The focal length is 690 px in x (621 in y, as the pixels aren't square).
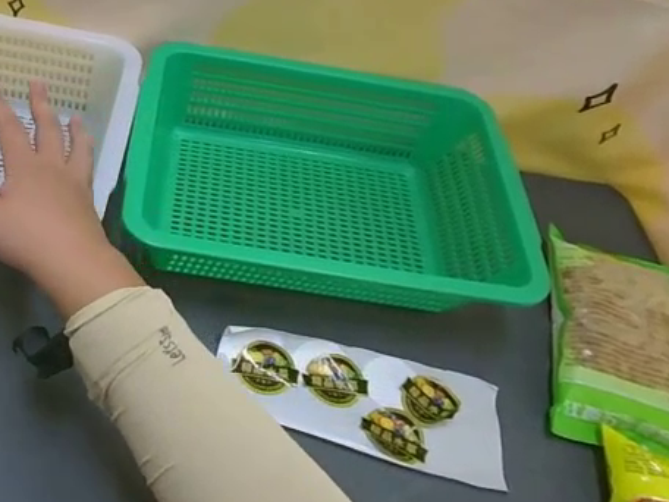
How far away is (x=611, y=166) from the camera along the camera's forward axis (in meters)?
0.880

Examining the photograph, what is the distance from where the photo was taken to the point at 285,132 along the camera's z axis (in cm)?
76.4

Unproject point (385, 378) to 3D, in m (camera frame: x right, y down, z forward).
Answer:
(0.038, 0.117, 0.644)

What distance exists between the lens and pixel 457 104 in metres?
0.738

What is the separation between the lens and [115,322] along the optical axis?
1.312ft

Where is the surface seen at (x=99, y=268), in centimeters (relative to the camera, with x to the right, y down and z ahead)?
(-14.6, 1.5, 42.6)

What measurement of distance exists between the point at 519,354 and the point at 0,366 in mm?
459

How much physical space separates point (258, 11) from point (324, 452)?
43.8cm

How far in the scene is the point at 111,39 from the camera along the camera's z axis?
2.064ft

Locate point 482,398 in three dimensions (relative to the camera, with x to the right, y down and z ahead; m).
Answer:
(0.117, 0.133, 0.662)

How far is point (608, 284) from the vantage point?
0.758m

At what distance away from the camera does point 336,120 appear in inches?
29.88

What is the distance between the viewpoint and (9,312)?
0.507m

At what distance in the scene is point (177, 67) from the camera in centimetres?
64.1

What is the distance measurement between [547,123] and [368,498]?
471mm

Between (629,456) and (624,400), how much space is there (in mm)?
57
